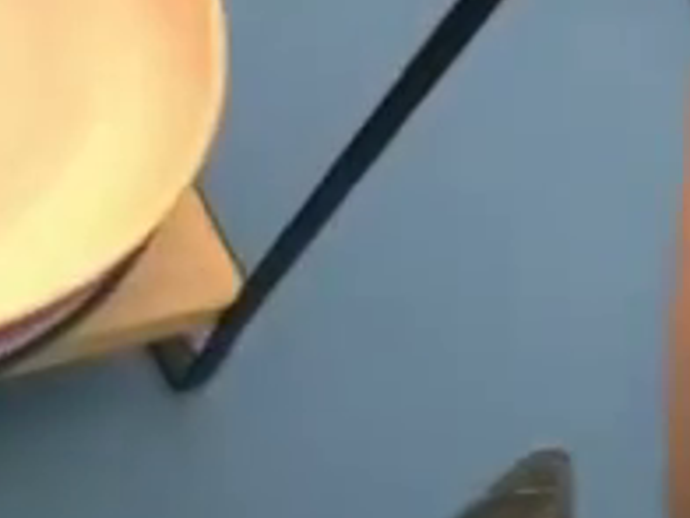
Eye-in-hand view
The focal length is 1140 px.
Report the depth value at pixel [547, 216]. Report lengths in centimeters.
46.3 centimetres
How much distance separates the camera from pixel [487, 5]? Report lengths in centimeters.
22.1 centimetres
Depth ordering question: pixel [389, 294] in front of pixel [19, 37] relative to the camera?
nope
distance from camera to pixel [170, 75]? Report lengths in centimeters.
27.4 centimetres
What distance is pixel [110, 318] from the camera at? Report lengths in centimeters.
28.7 centimetres
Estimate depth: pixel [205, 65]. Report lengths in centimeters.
27.0 centimetres
